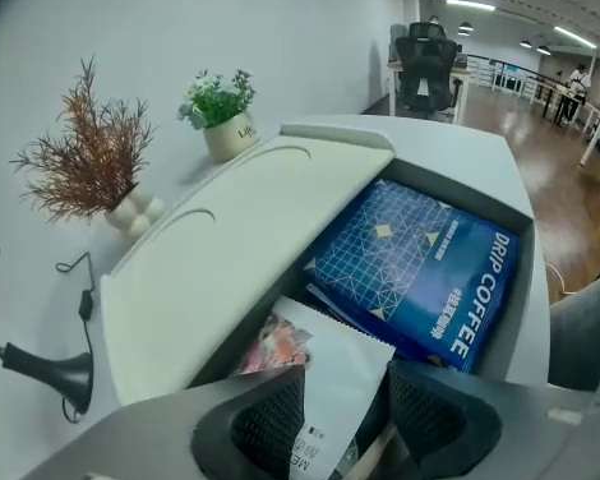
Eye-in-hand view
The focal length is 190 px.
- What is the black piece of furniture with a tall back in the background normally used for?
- Sitting on
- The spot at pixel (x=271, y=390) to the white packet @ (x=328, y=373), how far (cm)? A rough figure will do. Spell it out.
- Four centimetres
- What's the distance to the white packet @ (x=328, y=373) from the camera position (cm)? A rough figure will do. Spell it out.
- Nine centimetres
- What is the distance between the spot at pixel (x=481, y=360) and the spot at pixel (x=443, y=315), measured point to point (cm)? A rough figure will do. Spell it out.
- Four centimetres
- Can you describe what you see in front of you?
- An open box holding blue drip coffee packets and a white packet sits on a white table with two potted plants, with an office space in the background.
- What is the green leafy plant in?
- A cream-coloured pot
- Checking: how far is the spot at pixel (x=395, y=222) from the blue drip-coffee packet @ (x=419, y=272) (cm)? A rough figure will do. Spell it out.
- Four centimetres
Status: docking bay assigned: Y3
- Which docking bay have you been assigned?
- I have been assigned docking bay Y3.
